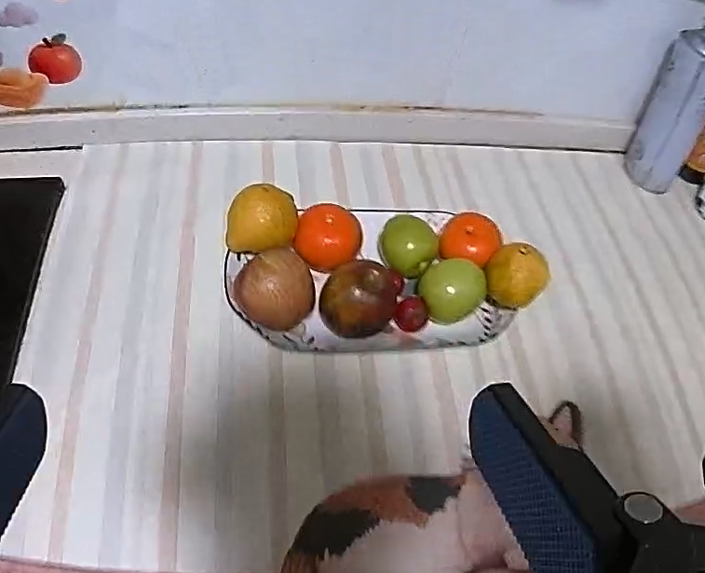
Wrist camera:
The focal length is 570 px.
Depth of the point at <352, 165> from the viewer in mm? Roughly is fine. Answer in a sentence. -> The point at <352, 165> lies at roughly 647 millimeters from the camera.
Is the point at <596, 549> nearer the camera than the point at <113, 541>, or is it the reverse? Answer in a sentence. -> When the point at <596, 549> and the point at <113, 541> are compared by distance to the camera, the closer is the point at <596, 549>.
What's the depth of the point at <222, 494> in this frame in mm? Roughly is fine. Answer in a sentence. -> The point at <222, 494> appears at a camera distance of 406 millimeters.
Is distance camera to the point at <597, 569> smaller than 40 millimeters? Write 1 for yes and 0 for no. -> 0
Next: the point at <642, 507> or the point at <84, 285>, which is closer to the camera? Answer in a sentence. -> Depth-wise, of the point at <642, 507> and the point at <84, 285>, the nearer is the point at <642, 507>.
